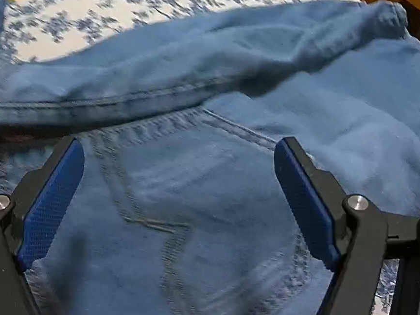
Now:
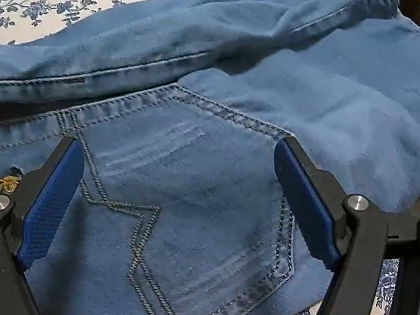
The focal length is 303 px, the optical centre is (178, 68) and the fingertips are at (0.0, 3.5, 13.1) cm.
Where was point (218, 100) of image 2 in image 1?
[243, 123]
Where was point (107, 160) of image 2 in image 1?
[141, 180]
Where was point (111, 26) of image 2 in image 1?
[139, 50]
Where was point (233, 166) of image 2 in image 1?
[257, 185]
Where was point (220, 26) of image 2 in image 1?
[242, 51]
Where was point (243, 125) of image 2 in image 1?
[266, 148]
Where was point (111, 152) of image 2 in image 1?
[144, 172]
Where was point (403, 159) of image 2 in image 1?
[409, 177]
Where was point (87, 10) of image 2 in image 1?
[108, 29]
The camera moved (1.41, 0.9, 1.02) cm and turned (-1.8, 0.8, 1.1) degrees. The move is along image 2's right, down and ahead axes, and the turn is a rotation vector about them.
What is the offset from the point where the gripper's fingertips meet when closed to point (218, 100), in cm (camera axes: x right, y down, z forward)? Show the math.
Same point in image 1: (243, 123)
Lens distortion: small
Without the rotation = (243, 123) rotated by (1.8, -0.8, -1.1) degrees = (239, 112)
Parallax in x = 239 - 218 = 21 px
Pixels from centre = 239 - 178 = 61 px
Depth = (focal length * move right - pixels from centre * move ahead) / parallax = (303 * 1.41 - 61 * 1.02) / 21 = (427.23 - 62.22) / 21 = 365.01 / 21 = 17.4 cm
Right of the camera = (x - centre x) * depth / focal length = (218 - 178) * 17.4 / 303 = 2.3 cm
Down from the camera = (y - centre y) * depth / focal length = (100 - 68) * 17.4 / 303 = 1.8 cm
Offset = (right, down, depth) - fingertips = (2.3, 1.8, 17.4) - (0.0, 3.5, 13.1) = (2.3, -1.7, 4.3) cm
Between the fingers? no
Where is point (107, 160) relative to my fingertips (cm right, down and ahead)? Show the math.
Same point in image 1: (141, 180)
Lens distortion: small
Without the rotation = (141, 180) rotated by (1.8, -0.8, -1.1) degrees = (139, 170)
Parallax in x = 139 - 107 = 32 px
Pixels from centre = 139 - 178 = -39 px
Depth = (focal length * move right - pixels from centre * move ahead) / parallax = (303 * 1.41 - (-39) * 1.02) / 32 = (427.23 - (-39.78)) / 32 = 467.01 / 32 = 14.6 cm
Right of the camera: about -3.6 cm
Down from the camera: about 4.7 cm
Offset = (right, down, depth) - fingertips = (-3.6, 4.7, 14.6) - (0.0, 3.5, 13.1) = (-3.6, 1.2, 1.5) cm
Between the fingers? maybe
